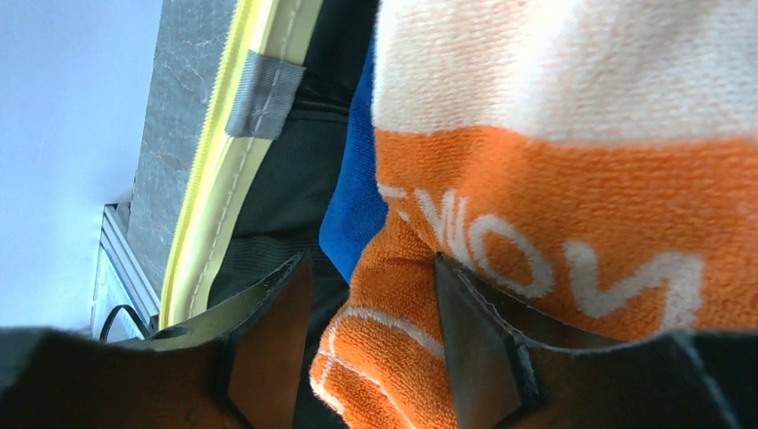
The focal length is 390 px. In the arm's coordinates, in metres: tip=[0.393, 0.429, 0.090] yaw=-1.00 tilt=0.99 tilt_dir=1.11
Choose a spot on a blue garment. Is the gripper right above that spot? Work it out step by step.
Blue garment: pixel (356, 210)
Going straight down, the gripper lands at: (373, 259)
Error right in the picture ≈ -0.013 m
Error up in the picture ≈ 0.018 m
Picture right, in the arm's axes = (cos(yaw), sin(yaw)) = (cos(-1.00), sin(-1.00)) = (0.540, -0.841)
Picture up, in the arm's axes = (-sin(yaw), cos(yaw)) = (0.841, 0.540)
Move = error right × picture right + error up × picture up = -0.013 × (0.540, -0.841) + 0.018 × (0.841, 0.540) = (0.008, 0.021) m
Goal = tip + move = (0.393, 0.429) + (0.008, 0.021) = (0.401, 0.450) m
Distance to move = √(0.008² + 0.021²) = 0.022 m
Lined up (within 0.02 m)? 0.022 ≥ 0.02, so no
